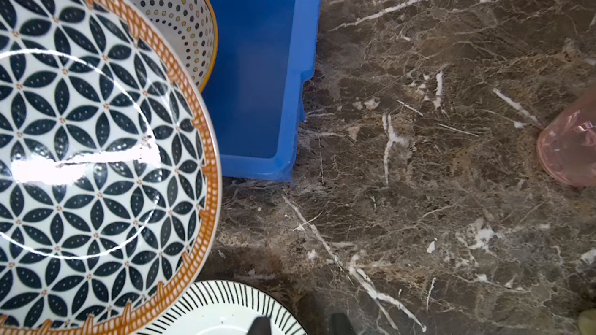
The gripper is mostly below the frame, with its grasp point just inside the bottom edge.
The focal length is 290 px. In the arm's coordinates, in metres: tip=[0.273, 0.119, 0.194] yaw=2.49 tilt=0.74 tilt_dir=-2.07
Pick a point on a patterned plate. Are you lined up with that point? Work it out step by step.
Patterned plate: at (57, 154)
Spot straight below the gripper: (324, 277)
Gap right in the picture ≈ -0.149 m
Gap up in the picture ≈ 0.076 m
Picture right, in the arm's axes = (cos(yaw), sin(yaw)) = (cos(2.49), sin(2.49)) = (-0.795, 0.606)
Picture up, in the arm's axes = (-sin(yaw), cos(yaw)) = (-0.606, -0.795)
Move = gap right × picture right + gap up × picture up = -0.149 × (-0.795, 0.606) + 0.076 × (-0.606, -0.795) = (0.072, -0.151) m
Target = tip + move = (0.273, 0.119) + (0.072, -0.151) = (0.345, -0.032) m
Distance to move = √(0.072² + (-0.151)²) = 0.167 m
Lined up (within 0.02 m)? 0.167 ≥ 0.02, so no
